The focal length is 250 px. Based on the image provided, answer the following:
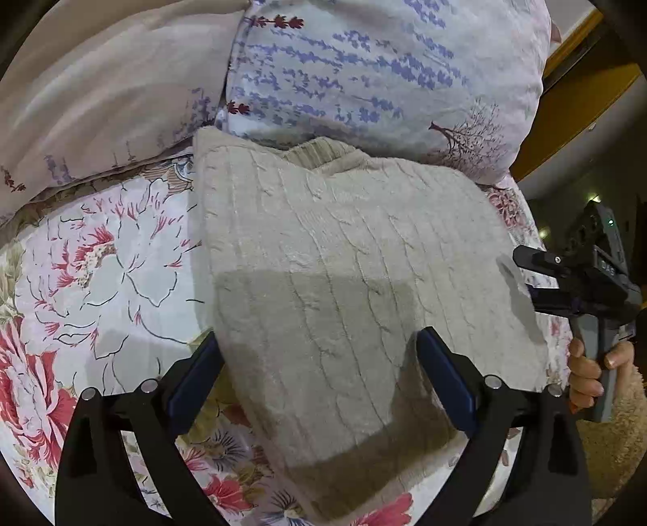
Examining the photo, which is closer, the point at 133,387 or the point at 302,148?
the point at 133,387

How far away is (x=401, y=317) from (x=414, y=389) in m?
0.04

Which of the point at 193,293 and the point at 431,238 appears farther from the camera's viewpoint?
the point at 431,238

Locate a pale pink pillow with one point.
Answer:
[100, 93]

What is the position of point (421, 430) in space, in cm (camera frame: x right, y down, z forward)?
(4.9, 8.5, 9.8)

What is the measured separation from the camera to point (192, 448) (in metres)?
0.09

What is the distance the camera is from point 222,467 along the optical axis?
0.311ft

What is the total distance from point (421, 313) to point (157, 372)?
148 mm

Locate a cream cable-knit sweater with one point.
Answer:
[347, 283]

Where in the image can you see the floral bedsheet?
[100, 263]

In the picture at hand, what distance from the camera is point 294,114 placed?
138 mm

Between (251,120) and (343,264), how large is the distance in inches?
4.37

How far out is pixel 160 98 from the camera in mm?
98

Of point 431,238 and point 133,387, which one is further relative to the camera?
point 431,238

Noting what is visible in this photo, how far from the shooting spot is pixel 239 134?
14.4 centimetres

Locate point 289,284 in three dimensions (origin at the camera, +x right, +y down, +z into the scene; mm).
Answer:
(-15, 9, 109)

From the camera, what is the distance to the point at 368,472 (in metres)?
0.09

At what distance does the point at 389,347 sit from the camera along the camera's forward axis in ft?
0.36

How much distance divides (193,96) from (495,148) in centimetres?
28.6

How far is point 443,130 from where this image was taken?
173 mm

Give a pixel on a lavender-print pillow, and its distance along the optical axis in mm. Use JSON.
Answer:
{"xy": [384, 81], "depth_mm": 131}
